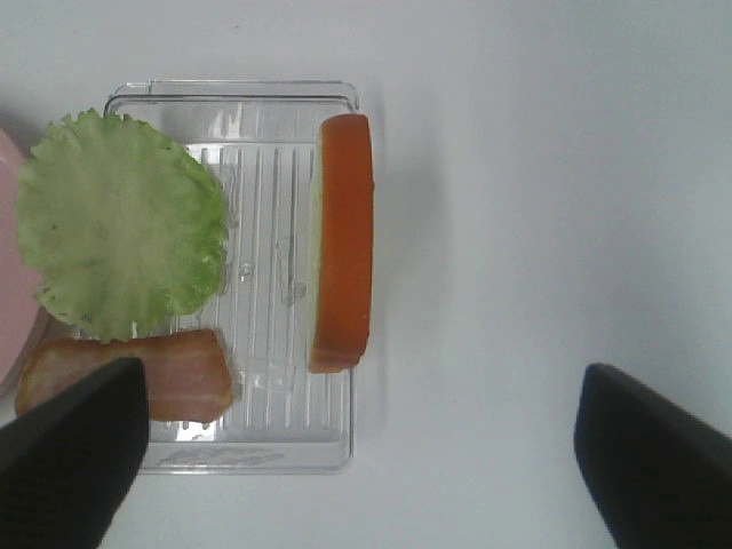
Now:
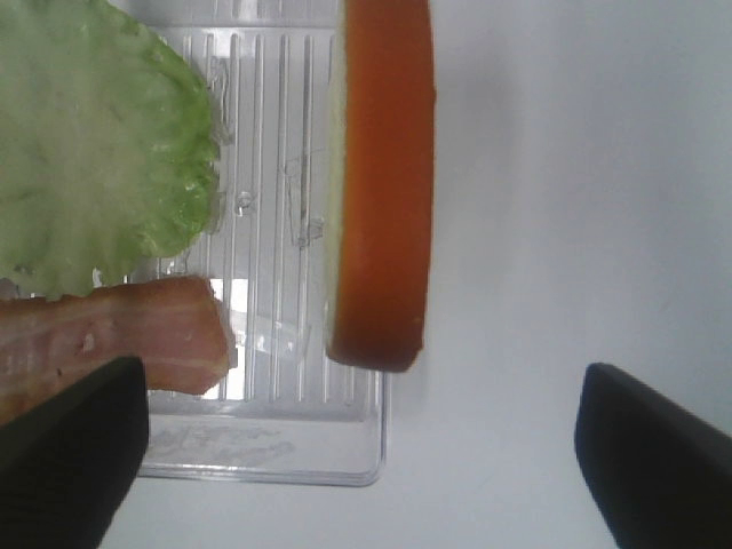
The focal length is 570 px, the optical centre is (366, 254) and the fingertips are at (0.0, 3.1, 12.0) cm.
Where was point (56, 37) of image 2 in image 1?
[117, 151]
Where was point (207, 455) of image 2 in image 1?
[216, 461]
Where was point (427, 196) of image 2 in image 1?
[369, 246]
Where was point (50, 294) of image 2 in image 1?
[103, 338]
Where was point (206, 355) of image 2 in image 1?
[214, 390]
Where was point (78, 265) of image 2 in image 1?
[122, 318]
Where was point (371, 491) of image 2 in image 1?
[342, 478]
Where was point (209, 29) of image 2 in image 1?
[222, 145]
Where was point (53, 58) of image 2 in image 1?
[114, 166]
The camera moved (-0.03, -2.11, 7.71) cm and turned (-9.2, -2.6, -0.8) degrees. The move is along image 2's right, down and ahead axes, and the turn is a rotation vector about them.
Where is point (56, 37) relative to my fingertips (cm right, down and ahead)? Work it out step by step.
Same point in image 1: (117, 151)
Lens distortion: small
With the camera's turn undone = (117, 151) rotated by (9.2, 2.6, 0.8) degrees = (139, 52)
Disparity in x = 139 - 56 = 83 px
Pixels from centre = 139 - 366 = -227 px
Depth = (focal length * move right - pixels from centre * move ahead) / disparity = (570 * (-0.03) - (-227) * 7.71) / 83 = (-17.1 - (-1750.17)) / 83 = 1733.07 / 83 = 20.9 cm
Right of the camera ≈ -11.2 cm
Down from the camera ≈ -7.8 cm
From the fingertips = (right, down, depth) - fingertips = (-11.2, -7.8, 20.9) - (0.0, 3.1, 12.0) = (-11.2, -10.9, 8.9) cm
If I closed now, would that point be between the fingertips? no
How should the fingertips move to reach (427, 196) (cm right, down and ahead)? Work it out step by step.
Same point in image 1: (369, 246)
Lens distortion: small
With the camera's turn undone = (369, 246) rotated by (9.2, 2.6, 0.8) degrees = (396, 154)
Disparity in y = 154 - 196 = -42 px
Pixels from centre = 154 - 254 = -100 px
Depth = (focal length * move down - pixels from centre * move ahead) / disparity = (570 * (-2.11) - (-100) * 7.71) / (-42) = (-1202.7 - (-771)) / (-42) = -431.7 / (-42) = 10.3 cm
Right of the camera = (x - centre x) * depth / focal length = (427 - 366) * 10.3 / 570 = 1.1 cm
Down from the camera = (y - centre y) * depth / focal length = (196 - 254) * 10.3 / 570 = -1.0 cm
From the fingertips = (right, down, depth) - fingertips = (1.1, -1.0, 10.3) - (0.0, 3.1, 12.0) = (1.1, -4.1, -1.7) cm
If I closed now, would that point be between the fingertips? no
